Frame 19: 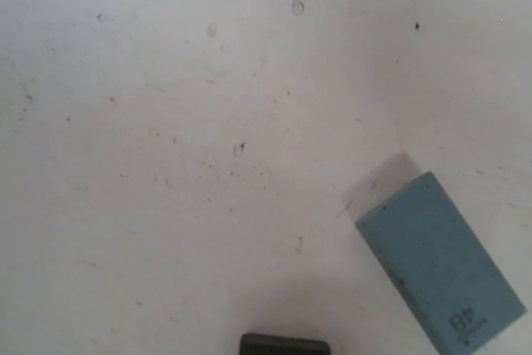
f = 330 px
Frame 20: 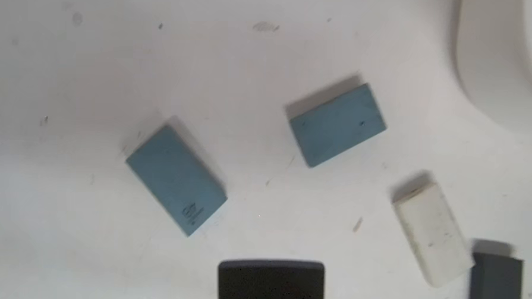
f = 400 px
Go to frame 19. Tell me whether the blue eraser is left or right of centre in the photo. right
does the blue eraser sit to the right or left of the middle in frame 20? left
